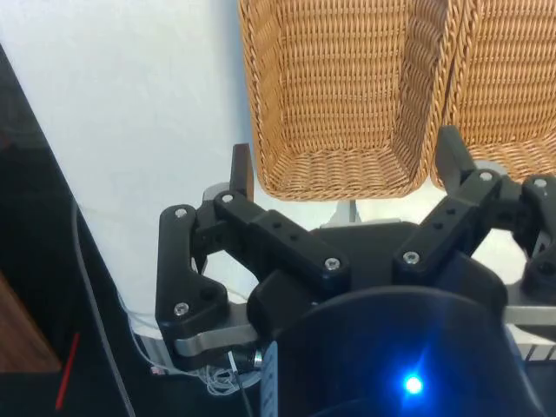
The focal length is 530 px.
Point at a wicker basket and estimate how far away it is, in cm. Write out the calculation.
Pixel: (348, 76)
Endpoints: (250, 99), (444, 99)
Apparent size = 444 − 250 = 194 px
Actual size ≈ 19.7 cm
Distance = focal length × actual size ÷ apparent size = 530 × 19.7 ÷ 194 = 53.8 cm
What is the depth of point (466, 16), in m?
0.477
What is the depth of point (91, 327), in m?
1.178
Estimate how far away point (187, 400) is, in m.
1.137
